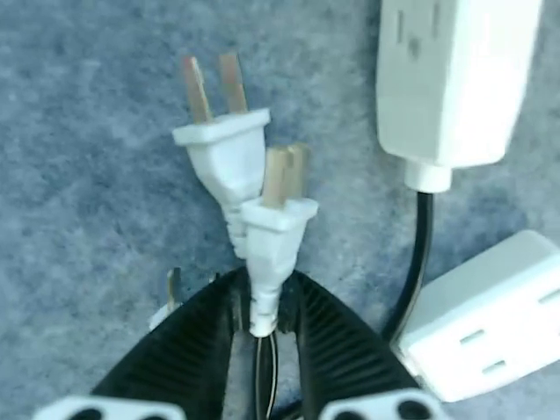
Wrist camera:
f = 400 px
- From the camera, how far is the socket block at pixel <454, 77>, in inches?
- 3.2 inches
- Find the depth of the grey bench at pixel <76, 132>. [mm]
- 110 millimeters
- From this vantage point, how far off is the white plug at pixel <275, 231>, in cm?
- 9.4 centimeters
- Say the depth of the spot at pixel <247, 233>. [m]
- 0.098 meters
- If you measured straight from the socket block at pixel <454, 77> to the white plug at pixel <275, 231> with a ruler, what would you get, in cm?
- 5.1 centimeters
